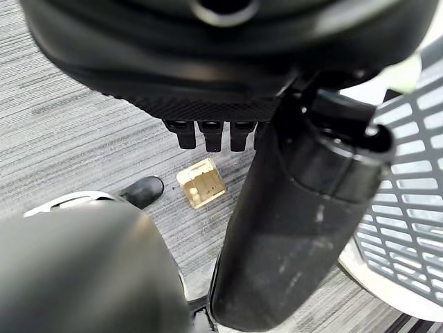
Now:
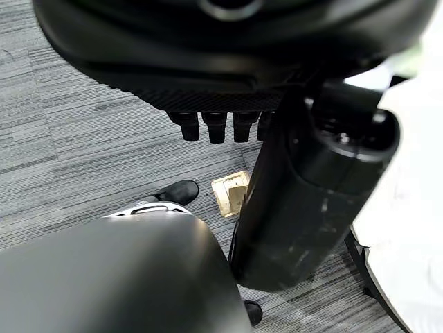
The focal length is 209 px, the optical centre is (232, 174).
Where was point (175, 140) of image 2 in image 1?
[129, 135]
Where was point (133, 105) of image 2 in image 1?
[75, 104]
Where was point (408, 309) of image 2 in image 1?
[365, 268]
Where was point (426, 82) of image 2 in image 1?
hidden
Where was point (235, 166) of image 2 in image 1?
[199, 154]
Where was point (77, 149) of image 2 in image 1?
[19, 160]
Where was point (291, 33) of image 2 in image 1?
on the gripper
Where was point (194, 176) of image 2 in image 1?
[156, 171]
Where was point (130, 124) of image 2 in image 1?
[75, 125]
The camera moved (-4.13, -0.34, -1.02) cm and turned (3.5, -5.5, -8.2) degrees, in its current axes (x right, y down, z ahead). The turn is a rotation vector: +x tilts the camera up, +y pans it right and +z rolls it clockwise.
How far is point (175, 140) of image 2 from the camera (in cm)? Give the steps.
In image 1: (129, 135)
Lens distortion: small
Without the rotation = (129, 135) rotated by (-3.5, 5.5, 8.2) degrees = (159, 137)
Shift in x = 159 - 175 = -16 px
Pixels from centre = 159 - 232 = -73 px
Depth = (focal length × move right - pixels from centre × move ahead) / shift = (209 × (-4.13) - (-73) × (-1.02)) / (-16) = (-863.17 - 74.46) / (-16) = -937.63 / (-16) = 58.6 cm
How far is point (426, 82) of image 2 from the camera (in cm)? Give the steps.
In image 1: hidden, so can't triangulate
Depth ≈ 31.7 cm
